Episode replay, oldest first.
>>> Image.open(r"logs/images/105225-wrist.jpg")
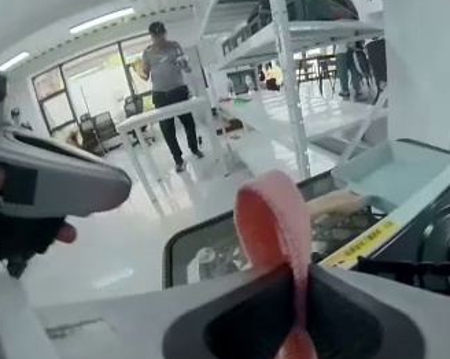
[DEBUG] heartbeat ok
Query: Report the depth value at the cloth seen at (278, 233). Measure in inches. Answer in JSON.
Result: {"value_in": 3.8}
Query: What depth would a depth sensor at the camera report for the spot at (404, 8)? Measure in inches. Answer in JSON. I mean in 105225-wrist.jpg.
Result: {"value_in": 16.0}
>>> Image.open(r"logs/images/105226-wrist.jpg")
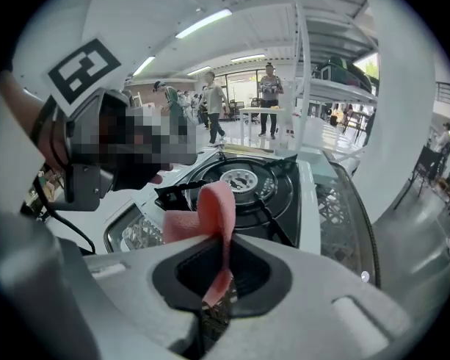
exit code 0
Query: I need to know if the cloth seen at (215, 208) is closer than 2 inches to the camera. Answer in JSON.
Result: {"value": false}
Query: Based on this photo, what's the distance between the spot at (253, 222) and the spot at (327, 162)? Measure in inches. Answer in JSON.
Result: {"value_in": 15.1}
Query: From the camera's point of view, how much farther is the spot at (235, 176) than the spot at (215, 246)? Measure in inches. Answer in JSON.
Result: {"value_in": 5.2}
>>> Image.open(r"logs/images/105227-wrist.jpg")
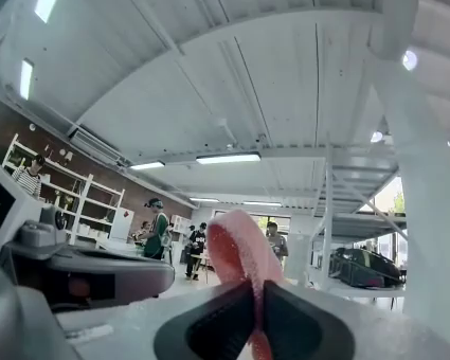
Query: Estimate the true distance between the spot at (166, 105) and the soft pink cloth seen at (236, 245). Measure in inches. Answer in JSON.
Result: {"value_in": 109.5}
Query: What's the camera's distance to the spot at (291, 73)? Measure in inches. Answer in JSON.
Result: {"value_in": 57.6}
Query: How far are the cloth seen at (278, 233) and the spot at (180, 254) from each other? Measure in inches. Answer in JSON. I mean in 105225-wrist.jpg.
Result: {"value_in": 10.8}
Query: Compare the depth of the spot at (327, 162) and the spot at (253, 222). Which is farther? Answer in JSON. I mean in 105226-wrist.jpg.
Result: {"value": "spot at (327, 162)"}
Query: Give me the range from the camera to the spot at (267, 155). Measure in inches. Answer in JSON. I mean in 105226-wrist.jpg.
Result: {"value_in": 10.6}
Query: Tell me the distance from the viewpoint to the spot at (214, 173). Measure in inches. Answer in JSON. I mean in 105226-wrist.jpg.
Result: {"value_in": 8.8}
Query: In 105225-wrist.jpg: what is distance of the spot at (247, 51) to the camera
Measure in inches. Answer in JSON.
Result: {"value_in": 35.6}
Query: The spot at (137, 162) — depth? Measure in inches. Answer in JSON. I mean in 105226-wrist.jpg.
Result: {"value_in": 4.2}
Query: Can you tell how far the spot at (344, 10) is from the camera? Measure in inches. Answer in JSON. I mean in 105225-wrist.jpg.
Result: {"value_in": 23.8}
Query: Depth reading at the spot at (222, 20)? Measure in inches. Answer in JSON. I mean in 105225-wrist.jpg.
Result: {"value_in": 64.6}
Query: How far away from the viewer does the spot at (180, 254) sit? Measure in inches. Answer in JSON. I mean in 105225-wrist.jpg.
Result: {"value_in": 13.2}
